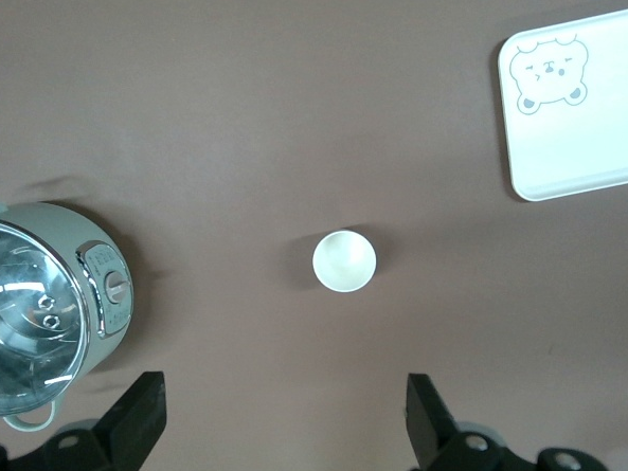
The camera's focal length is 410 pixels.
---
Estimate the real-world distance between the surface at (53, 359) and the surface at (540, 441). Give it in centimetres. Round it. 71
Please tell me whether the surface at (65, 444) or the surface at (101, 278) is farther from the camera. surface at (101, 278)
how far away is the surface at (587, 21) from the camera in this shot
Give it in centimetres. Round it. 53
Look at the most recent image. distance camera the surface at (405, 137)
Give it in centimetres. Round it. 56
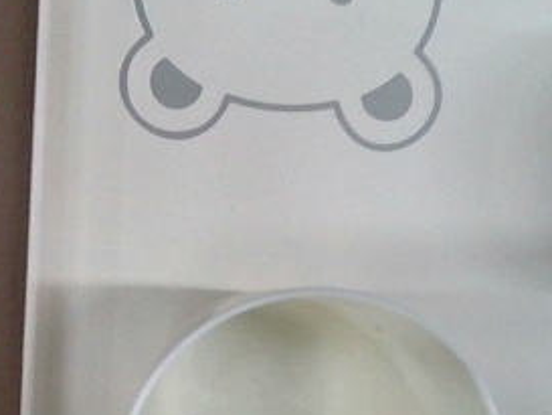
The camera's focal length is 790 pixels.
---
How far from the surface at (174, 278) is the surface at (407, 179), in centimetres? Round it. 7
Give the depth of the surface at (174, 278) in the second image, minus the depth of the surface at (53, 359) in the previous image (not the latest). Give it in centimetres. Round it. -28
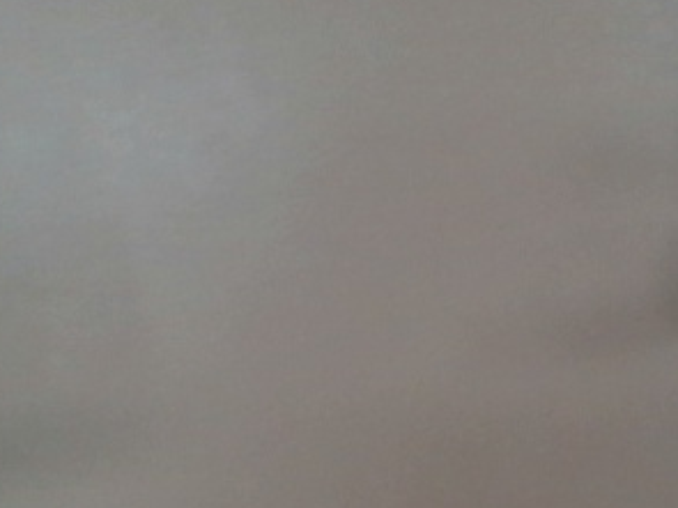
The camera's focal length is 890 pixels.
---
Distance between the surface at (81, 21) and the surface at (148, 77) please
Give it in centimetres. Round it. 4
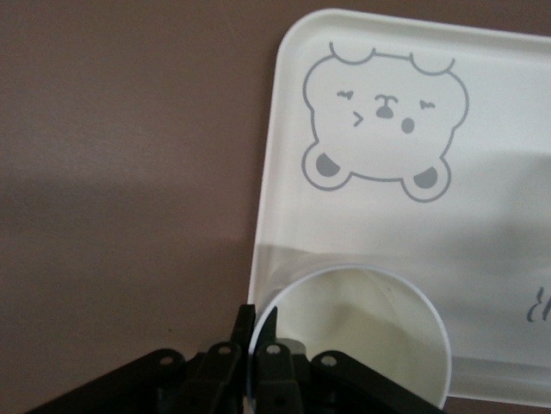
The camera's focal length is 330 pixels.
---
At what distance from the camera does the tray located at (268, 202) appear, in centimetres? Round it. 21
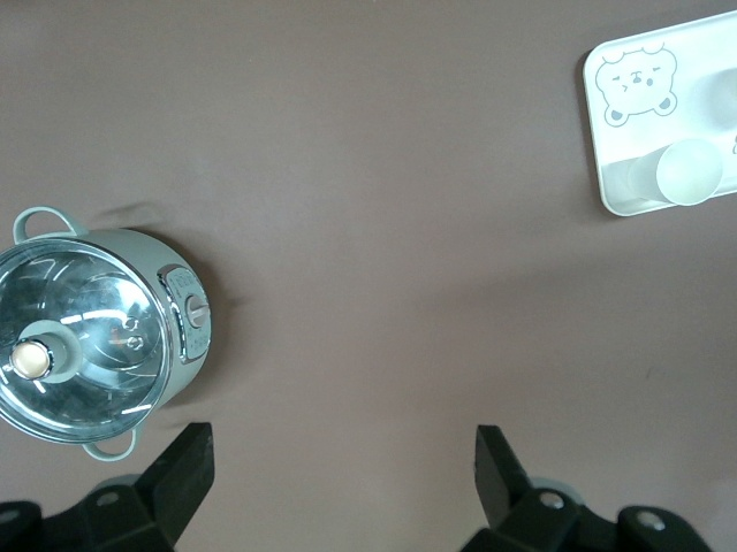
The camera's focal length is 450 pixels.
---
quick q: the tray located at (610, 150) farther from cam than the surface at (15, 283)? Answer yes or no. Yes
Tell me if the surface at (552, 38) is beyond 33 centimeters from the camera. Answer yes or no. Yes
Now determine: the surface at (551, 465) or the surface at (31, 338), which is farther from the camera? surface at (551, 465)
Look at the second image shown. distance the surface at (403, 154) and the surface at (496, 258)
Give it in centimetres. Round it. 4
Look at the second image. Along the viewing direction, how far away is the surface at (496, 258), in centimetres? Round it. 24
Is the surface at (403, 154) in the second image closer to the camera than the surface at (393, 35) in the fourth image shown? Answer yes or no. No
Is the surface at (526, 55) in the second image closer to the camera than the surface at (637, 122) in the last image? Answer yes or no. Yes
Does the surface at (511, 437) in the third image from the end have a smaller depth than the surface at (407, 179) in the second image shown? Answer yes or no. No
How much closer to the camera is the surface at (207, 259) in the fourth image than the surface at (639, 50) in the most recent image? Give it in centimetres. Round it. 35
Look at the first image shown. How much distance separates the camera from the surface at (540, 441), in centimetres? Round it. 64
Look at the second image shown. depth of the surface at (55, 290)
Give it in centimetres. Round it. 22
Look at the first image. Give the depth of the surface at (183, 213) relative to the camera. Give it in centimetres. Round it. 58
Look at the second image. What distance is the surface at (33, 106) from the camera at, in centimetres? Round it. 22
